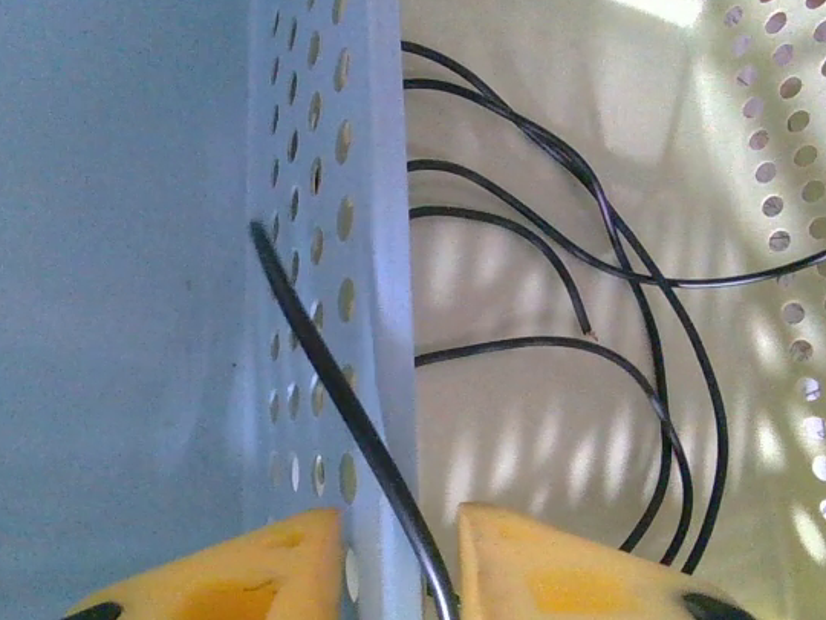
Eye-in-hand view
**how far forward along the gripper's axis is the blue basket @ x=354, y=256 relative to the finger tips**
0.020 m

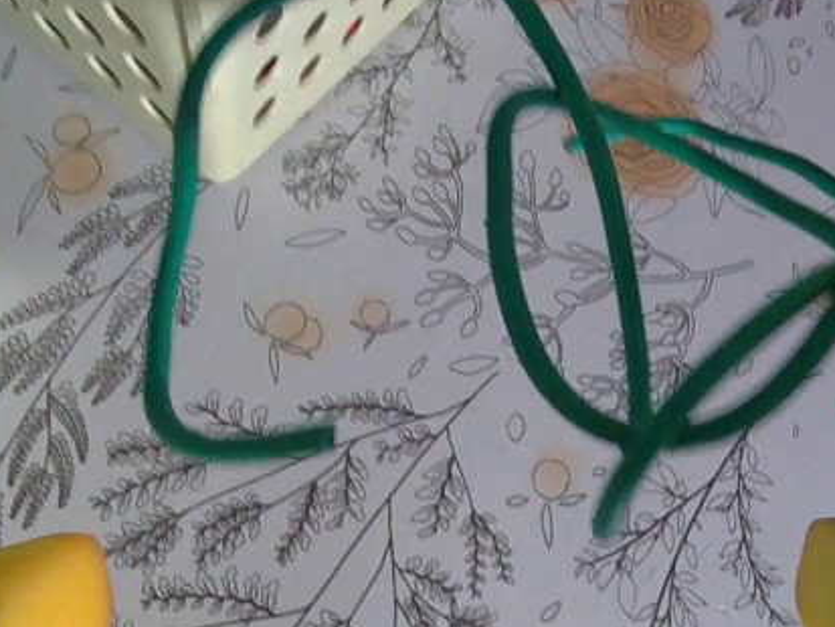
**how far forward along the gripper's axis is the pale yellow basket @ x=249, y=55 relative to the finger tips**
0.077 m

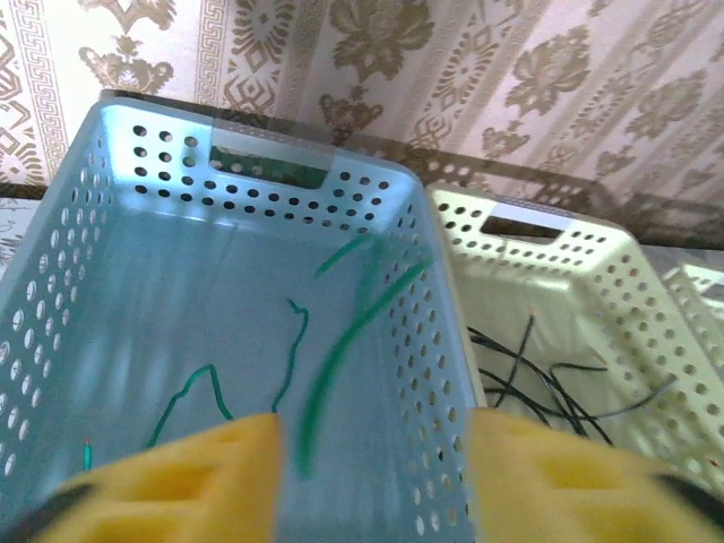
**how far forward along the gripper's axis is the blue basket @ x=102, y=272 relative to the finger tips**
0.177 m

